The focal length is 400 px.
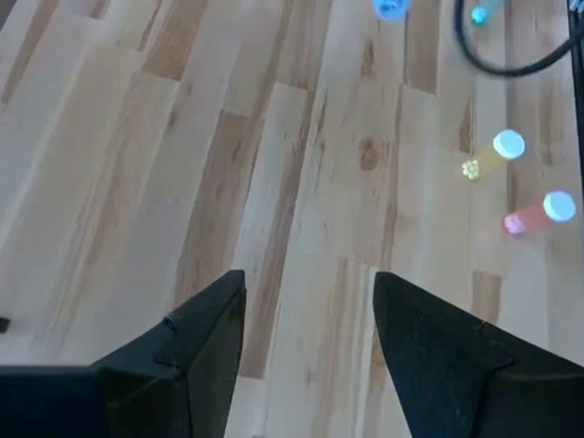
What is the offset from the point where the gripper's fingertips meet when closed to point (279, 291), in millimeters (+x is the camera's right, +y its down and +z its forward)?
(-18, 42, 231)

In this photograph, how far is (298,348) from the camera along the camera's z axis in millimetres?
330

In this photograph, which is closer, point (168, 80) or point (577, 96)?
point (168, 80)

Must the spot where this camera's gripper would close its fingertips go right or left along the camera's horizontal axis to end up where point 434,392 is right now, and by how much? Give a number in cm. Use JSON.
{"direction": "right", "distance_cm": 2.1}

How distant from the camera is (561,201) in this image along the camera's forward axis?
1.160ft

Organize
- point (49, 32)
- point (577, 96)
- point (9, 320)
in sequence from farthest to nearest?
point (577, 96), point (49, 32), point (9, 320)

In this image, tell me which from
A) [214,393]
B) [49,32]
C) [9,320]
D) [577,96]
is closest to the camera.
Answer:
[214,393]

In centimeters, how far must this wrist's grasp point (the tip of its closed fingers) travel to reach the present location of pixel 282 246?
24.4

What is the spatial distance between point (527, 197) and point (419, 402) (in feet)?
1.36

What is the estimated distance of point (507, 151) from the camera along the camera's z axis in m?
0.36

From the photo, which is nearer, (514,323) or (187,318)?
(187,318)

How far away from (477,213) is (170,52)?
34.8 cm

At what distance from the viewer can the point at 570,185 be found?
0.44 metres

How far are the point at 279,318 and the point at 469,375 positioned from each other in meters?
0.28

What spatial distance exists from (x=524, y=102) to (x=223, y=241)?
1.275 feet

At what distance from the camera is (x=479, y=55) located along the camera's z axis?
0.48 m

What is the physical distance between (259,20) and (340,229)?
9.57 inches

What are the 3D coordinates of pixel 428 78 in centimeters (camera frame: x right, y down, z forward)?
(15.4, -15.8, 44.8)

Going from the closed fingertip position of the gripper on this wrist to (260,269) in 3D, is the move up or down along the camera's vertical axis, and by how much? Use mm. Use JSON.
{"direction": "down", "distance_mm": 24}

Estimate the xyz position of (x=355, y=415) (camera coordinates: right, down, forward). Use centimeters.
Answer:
(5.3, 16.2, 32.4)

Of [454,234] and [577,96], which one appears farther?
[577,96]

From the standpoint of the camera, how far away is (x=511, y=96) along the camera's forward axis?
0.47 m

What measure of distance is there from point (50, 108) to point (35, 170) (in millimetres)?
61

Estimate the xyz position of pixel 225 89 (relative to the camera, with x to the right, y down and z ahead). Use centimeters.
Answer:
(-6.6, -12.8, 38.8)

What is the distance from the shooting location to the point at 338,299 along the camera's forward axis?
349 millimetres

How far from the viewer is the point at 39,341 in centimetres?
28.9

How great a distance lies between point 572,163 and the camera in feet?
1.49
